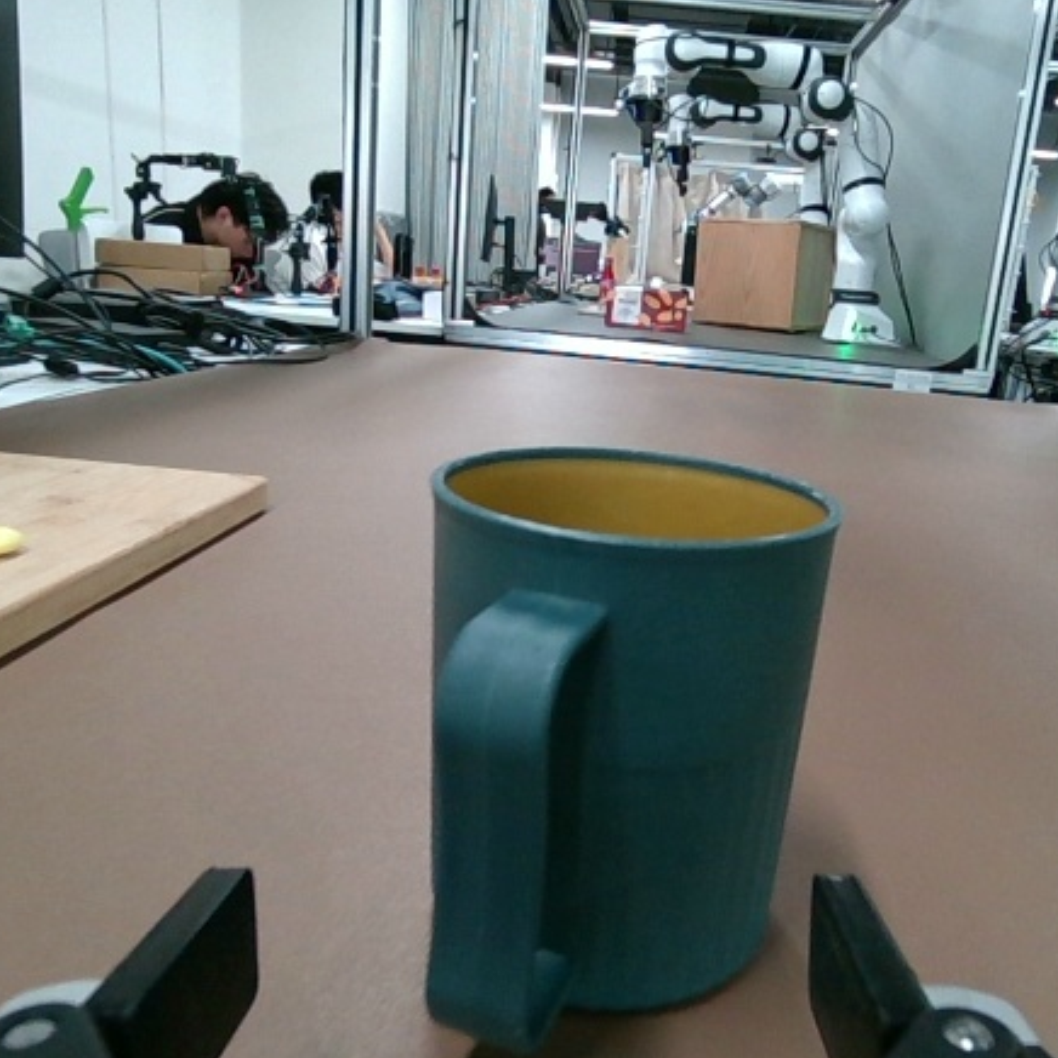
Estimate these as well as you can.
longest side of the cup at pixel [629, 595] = 12 cm
